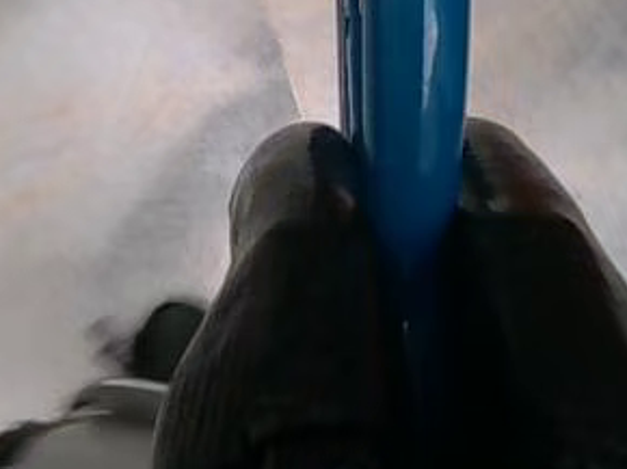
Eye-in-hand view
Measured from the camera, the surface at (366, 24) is 69 mm away.
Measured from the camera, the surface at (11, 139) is 638 mm away.
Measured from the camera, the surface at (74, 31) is 643 mm away.
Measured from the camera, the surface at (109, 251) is 652 mm away.
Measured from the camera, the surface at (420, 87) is 69 mm away.
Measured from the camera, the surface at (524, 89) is 699 mm away.
